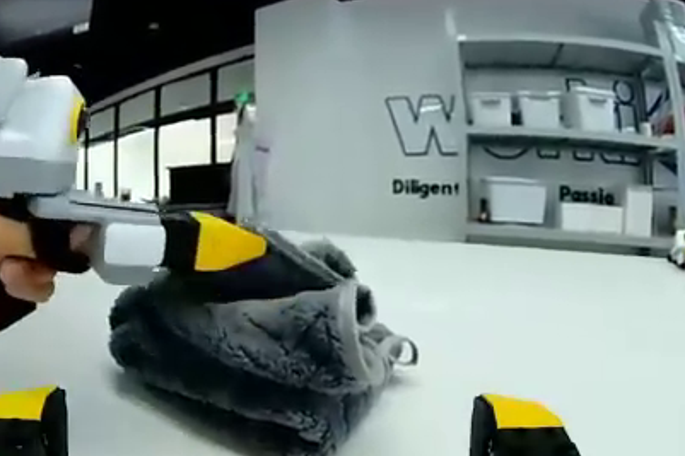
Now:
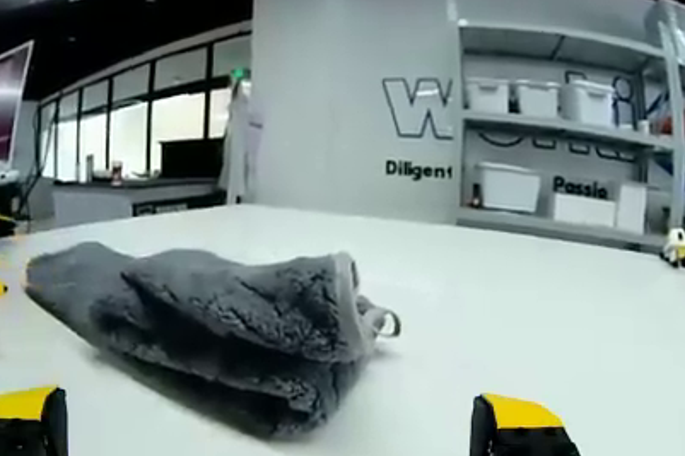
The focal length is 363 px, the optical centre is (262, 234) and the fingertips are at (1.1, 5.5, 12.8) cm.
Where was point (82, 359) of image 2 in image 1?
[102, 388]
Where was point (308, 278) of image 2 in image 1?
[312, 315]
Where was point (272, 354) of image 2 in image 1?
[283, 388]
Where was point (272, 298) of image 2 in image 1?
[278, 336]
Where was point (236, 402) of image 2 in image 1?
[250, 432]
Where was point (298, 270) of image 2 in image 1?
[301, 307]
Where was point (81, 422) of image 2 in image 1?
[98, 446]
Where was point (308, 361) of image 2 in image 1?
[318, 394]
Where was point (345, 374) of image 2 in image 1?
[357, 405]
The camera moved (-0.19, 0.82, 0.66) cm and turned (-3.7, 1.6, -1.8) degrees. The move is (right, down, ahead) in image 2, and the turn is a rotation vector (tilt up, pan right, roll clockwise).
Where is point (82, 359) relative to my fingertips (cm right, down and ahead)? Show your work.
Match in image 1: (102, 388)
Lens distortion: too large to triangulate
Depth ≈ 22.7 cm
Right of the camera ≈ -12.9 cm
Down from the camera ≈ 9.0 cm
From the fingertips = (right, down, depth) - fingertips = (-12.9, 9.0, 22.7) - (1.1, 5.5, 12.8) = (-14.0, 3.5, 9.9) cm
Would closing now pinch that exact spot? no
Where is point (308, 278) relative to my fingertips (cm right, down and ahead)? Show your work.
Match in image 1: (312, 315)
Lens distortion: too large to triangulate
Depth ≈ 16.6 cm
Right of the camera = (x - centre x) · depth / focal length = (308 - 262) · 16.6 / 363 = 2.1 cm
Down from the camera = (y - centre y) · depth / focal length = (278 - 234) · 16.6 / 363 = 2.0 cm
From the fingertips = (right, down, depth) - fingertips = (2.1, 2.0, 16.6) - (1.1, 5.5, 12.8) = (1.0, -3.5, 3.8) cm
Would closing now pinch that exact spot? no
